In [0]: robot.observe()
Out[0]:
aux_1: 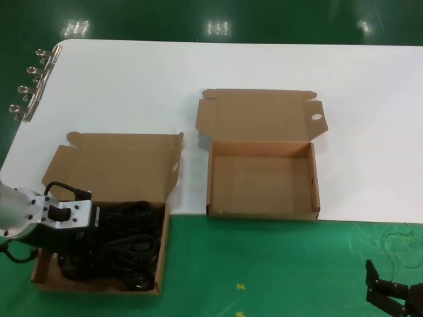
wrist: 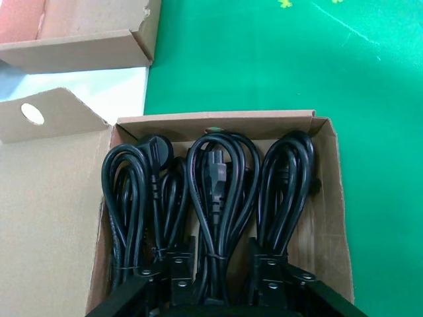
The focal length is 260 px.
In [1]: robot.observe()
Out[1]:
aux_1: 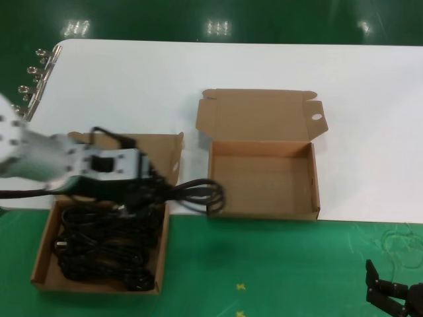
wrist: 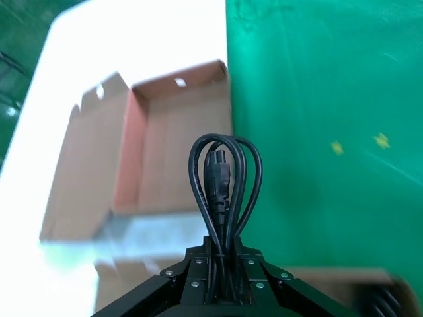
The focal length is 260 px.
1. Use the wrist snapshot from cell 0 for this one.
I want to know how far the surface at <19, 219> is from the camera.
about 25.2 centimeters
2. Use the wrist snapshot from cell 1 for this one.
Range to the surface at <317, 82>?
about 39.4 centimeters
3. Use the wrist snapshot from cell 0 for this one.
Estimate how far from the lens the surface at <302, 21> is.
about 27.5 centimeters
